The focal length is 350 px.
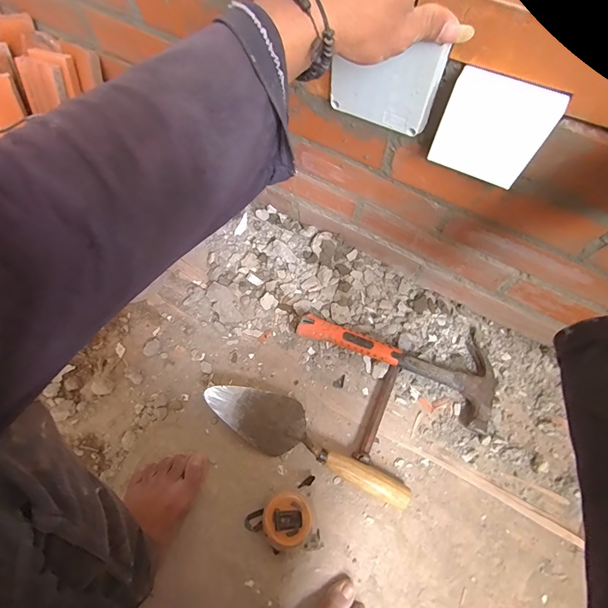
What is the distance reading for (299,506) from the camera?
1.513ft

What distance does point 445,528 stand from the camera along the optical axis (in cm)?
48.4

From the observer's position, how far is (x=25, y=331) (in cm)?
16.5

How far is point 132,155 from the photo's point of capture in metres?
0.20

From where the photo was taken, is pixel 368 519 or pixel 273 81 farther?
pixel 368 519

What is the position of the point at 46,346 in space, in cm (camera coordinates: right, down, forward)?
(-12.8, 2.1, 17.3)

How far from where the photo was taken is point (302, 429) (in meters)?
0.52

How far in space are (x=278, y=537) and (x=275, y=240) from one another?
449 mm

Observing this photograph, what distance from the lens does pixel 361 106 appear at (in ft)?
1.21

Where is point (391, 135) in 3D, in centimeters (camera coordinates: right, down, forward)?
(9.7, -18.8, 38.9)

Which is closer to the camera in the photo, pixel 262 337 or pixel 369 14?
pixel 369 14

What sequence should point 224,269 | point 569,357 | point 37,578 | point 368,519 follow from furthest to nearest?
point 224,269, point 368,519, point 569,357, point 37,578

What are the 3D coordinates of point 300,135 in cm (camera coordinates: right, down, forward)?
(-0.4, -23.1, 47.8)

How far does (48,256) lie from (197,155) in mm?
99

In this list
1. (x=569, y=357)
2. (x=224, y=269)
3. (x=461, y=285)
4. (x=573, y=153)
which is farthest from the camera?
(x=224, y=269)

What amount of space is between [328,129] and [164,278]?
37.8cm

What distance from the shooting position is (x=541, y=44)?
0.26 metres

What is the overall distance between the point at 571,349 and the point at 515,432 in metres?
0.33

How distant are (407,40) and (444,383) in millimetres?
438

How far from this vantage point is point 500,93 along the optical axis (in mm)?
286

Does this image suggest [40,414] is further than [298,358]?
No

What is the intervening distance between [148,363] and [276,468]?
10.49 inches

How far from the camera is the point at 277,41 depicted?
21.1cm
